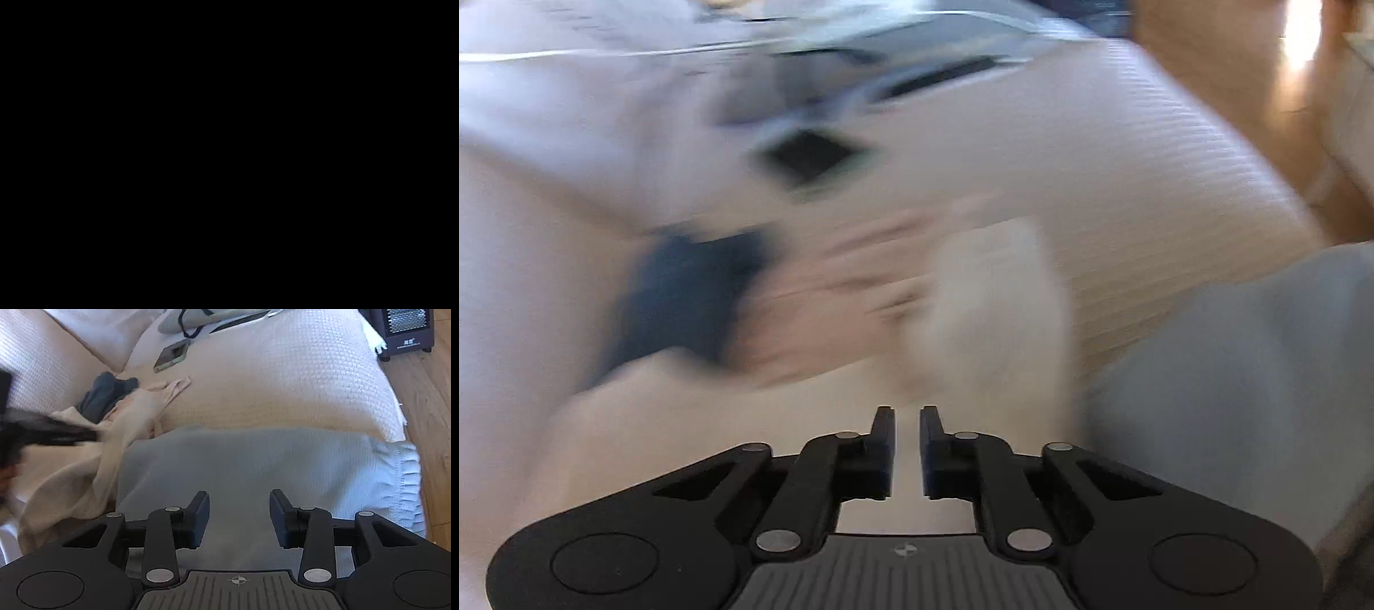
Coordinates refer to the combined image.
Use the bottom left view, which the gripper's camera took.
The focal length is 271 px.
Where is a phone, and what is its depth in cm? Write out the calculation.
Location: (172, 356)
Edges: (154, 364), (189, 346)
Size in pixels = √((189 − 154)² + (364 − 346)²) = 39 px
Actual size ≈ 9.1 cm
Distance = focal length × actual size / size in pixels = 271 × 9.1 / 39 = 63.2 cm
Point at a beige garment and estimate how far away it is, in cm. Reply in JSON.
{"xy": [124, 429], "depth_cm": 36.9}
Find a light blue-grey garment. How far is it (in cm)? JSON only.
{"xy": [268, 465], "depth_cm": 25.9}
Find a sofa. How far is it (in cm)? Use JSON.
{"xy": [275, 363], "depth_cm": 38.3}
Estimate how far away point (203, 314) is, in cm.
60.8
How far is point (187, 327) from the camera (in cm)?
64.3
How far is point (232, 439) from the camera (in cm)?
28.7
